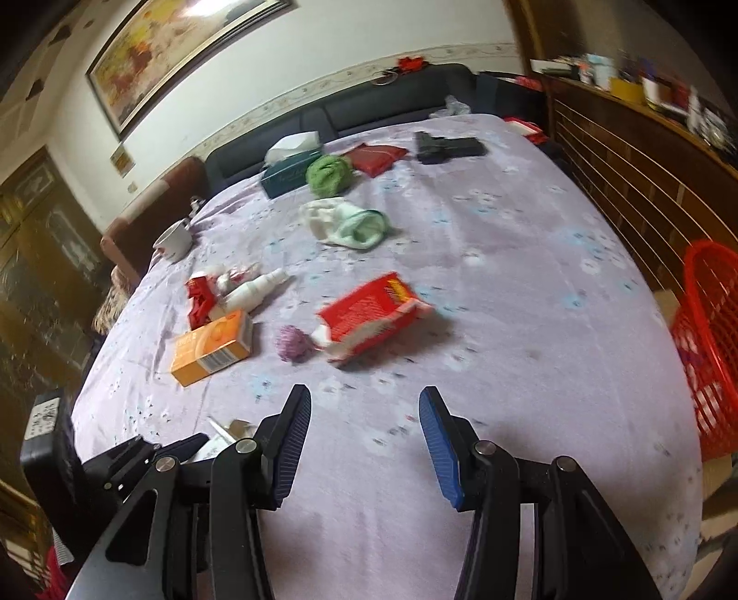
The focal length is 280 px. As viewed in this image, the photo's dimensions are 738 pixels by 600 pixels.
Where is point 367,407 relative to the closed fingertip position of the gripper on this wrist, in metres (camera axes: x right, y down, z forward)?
(0.002, 0.025, 0.060)

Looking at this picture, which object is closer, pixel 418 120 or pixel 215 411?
pixel 215 411

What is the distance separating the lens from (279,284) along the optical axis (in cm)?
31.7

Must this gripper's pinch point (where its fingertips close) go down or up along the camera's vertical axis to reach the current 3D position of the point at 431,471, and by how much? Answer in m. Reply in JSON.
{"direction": "down", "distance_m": 0.054}

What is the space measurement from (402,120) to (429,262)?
133.4 centimetres

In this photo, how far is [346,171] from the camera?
0.41 metres

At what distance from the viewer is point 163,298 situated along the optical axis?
0.43m

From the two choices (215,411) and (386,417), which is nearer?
(386,417)

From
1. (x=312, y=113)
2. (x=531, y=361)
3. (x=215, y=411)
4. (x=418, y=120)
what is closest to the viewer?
(x=531, y=361)

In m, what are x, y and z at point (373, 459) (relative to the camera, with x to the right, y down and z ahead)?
(0.006, 0.089, 0.164)

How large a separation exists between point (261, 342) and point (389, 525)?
0.20 metres

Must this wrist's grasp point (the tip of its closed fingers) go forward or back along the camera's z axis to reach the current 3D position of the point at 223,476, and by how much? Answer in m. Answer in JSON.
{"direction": "back", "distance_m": 0.070}

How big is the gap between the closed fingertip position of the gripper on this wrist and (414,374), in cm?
7.3

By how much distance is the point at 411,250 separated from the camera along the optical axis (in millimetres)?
277

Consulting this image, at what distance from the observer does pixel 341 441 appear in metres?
0.18

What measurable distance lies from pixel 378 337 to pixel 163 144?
8.429 ft

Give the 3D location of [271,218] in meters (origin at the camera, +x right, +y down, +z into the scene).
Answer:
(-0.163, -0.178, 0.460)

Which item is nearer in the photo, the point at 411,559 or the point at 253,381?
the point at 411,559

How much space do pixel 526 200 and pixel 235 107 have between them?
2006 mm

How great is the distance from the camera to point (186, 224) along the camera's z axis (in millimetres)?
553

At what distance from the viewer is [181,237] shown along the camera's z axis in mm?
515

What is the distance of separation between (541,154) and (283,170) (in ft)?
1.53

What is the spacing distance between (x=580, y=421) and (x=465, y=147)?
1.385 ft

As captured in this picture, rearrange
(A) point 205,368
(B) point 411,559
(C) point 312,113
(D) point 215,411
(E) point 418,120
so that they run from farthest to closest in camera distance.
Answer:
(C) point 312,113, (E) point 418,120, (A) point 205,368, (D) point 215,411, (B) point 411,559

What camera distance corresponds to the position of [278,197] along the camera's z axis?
1.707 feet

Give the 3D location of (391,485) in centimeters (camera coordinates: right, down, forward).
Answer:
(1.7, 10.0, 15.0)

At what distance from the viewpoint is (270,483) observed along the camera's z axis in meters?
0.06
